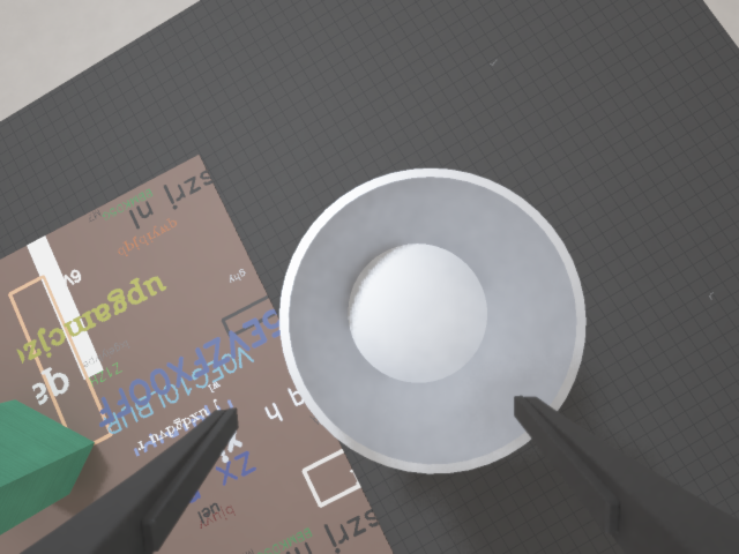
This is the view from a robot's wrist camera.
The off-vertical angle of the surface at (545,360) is 10°.
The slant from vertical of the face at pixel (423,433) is 13°.
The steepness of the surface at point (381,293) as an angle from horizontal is 0°.
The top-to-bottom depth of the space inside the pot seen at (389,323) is 7.7 centimetres.
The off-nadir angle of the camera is 5°.
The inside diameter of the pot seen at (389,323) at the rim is 13.3 centimetres.
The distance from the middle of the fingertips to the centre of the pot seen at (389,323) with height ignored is 3.2 centimetres.
